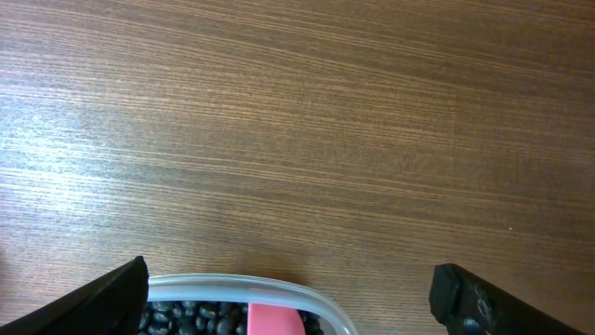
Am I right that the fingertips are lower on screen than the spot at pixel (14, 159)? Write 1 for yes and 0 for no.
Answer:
1
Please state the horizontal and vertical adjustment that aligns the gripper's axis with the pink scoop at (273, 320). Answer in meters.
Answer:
0.012 meters to the left, 0.081 meters down
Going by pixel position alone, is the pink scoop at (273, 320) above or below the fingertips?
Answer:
below
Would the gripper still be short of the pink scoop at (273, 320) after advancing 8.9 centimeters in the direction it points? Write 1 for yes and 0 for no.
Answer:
0
